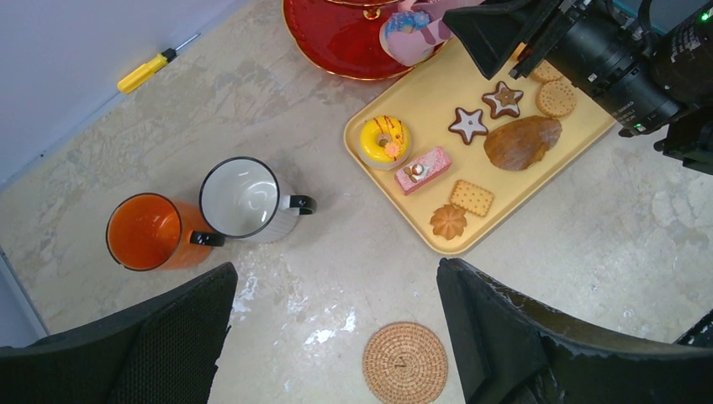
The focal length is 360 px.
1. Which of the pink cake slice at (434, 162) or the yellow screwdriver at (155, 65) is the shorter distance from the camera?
The closer one is the pink cake slice.
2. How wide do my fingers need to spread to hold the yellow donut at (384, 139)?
Roughly 6.2 centimetres.
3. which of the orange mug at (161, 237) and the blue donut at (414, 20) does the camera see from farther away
The orange mug is the more distant one.
